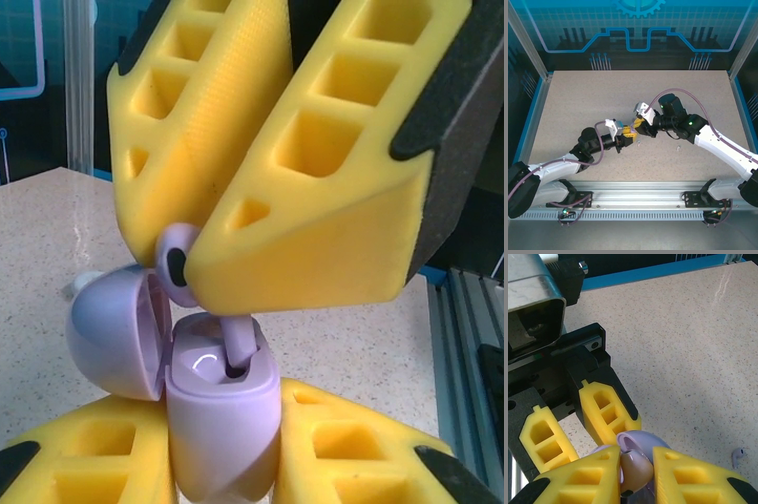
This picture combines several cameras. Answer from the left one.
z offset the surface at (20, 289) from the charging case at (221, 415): 14.7in
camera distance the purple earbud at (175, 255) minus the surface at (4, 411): -9.4in
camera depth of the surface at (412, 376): 17.2in
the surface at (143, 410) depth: 2.9in
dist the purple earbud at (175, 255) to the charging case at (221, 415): 1.1in
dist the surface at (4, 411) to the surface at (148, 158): 12.9in
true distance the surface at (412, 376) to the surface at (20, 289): 17.1in
